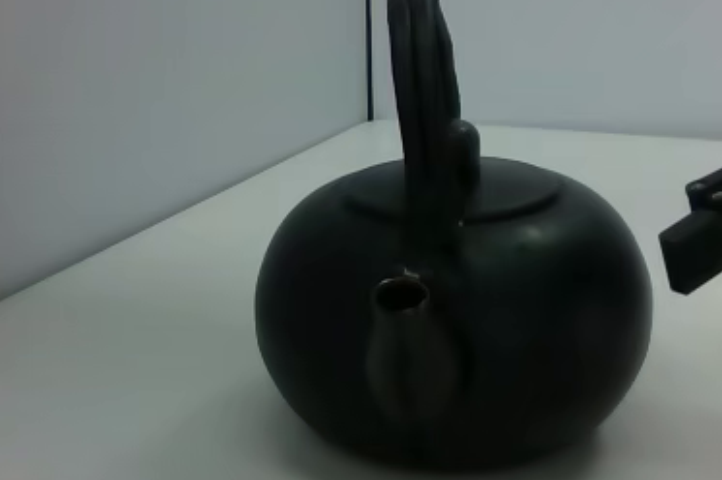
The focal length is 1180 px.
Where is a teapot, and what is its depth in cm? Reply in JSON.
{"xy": [459, 318], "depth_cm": 34.0}
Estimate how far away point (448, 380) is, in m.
0.34
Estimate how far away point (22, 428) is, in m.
0.44
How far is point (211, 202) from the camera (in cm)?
69.0
